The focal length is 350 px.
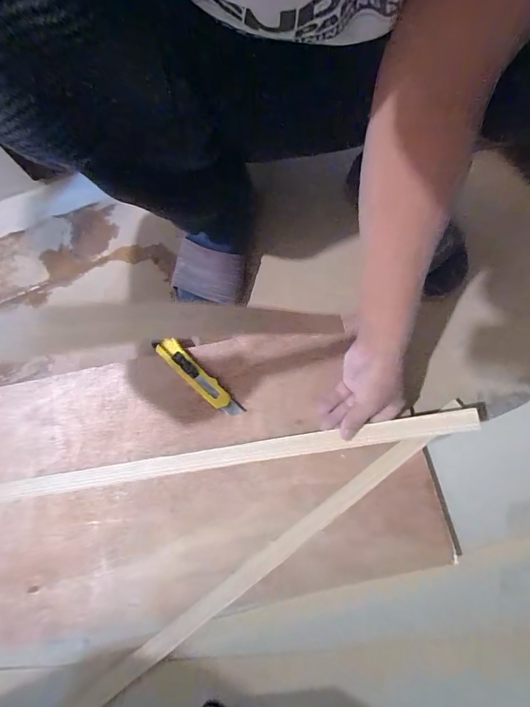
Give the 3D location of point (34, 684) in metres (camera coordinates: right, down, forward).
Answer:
(-0.279, 0.401, 0.425)

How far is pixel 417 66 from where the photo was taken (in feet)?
0.779

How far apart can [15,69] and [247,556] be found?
477 mm

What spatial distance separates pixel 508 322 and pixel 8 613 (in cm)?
76.9

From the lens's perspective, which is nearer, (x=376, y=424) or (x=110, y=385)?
(x=376, y=424)

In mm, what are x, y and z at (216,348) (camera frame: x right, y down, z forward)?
(-69, -7, 497)

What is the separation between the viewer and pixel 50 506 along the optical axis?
0.459m

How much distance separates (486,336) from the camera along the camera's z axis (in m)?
0.508

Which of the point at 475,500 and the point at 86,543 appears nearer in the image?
the point at 86,543

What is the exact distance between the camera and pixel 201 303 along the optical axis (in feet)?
1.675

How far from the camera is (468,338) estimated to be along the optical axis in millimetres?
510

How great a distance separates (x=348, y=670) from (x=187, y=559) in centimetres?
23.0

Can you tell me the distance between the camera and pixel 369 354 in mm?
381

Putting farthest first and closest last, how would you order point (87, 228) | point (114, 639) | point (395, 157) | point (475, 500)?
1. point (87, 228)
2. point (475, 500)
3. point (114, 639)
4. point (395, 157)

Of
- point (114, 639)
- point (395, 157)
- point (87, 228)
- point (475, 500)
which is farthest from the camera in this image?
point (87, 228)

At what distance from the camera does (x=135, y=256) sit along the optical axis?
0.571 metres

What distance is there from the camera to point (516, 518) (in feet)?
1.566

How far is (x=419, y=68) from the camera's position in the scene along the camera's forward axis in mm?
238

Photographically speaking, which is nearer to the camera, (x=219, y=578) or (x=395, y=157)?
(x=395, y=157)

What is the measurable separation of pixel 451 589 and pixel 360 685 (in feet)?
0.513

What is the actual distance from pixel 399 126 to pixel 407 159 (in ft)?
0.080

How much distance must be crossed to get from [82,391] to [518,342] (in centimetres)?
62.5

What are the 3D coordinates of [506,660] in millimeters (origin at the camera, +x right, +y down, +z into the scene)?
(283, 359, 411)
